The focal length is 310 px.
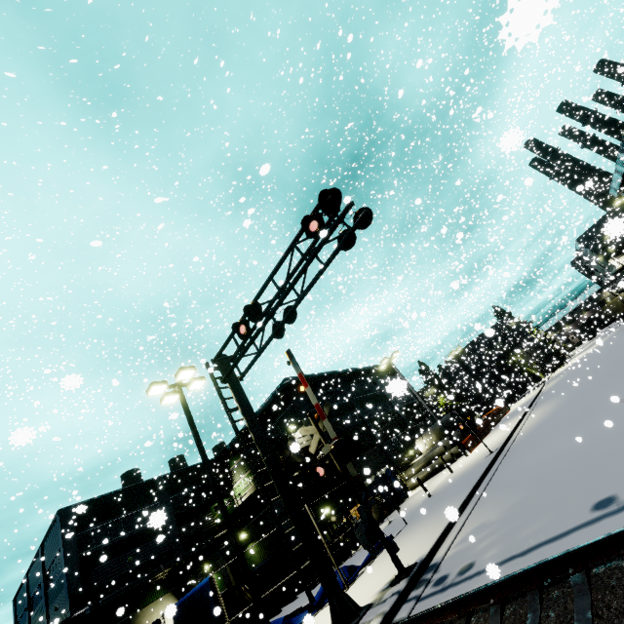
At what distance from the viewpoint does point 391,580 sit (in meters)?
8.98

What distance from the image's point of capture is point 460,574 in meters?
7.12

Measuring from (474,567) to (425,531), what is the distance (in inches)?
204

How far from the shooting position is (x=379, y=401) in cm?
4100

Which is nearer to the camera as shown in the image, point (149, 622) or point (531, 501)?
point (531, 501)

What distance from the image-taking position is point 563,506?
22.3 ft

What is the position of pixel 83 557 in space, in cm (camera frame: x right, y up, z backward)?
(-1925, -2064, -2627)

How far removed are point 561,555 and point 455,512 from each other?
306cm

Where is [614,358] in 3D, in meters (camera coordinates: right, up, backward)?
(21.42, -3.28, -22.08)

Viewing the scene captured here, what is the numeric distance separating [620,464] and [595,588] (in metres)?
4.23

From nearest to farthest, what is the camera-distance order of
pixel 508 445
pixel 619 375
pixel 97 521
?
pixel 619 375 → pixel 508 445 → pixel 97 521

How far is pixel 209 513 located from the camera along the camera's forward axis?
3434cm

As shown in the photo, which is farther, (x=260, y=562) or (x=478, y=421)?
(x=260, y=562)

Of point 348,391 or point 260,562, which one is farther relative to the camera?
point 348,391

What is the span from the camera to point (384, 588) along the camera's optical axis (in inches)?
345

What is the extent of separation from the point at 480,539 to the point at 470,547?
333 millimetres

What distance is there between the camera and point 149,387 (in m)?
12.9

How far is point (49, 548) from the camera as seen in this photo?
96.3 ft

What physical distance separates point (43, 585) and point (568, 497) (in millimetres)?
43525

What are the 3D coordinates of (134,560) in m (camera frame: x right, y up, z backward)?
(-15.95, -22.24, -27.97)

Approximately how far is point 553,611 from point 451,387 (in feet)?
222

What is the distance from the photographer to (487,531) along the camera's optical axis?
8.37 m

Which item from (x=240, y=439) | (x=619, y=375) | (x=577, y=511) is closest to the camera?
(x=577, y=511)
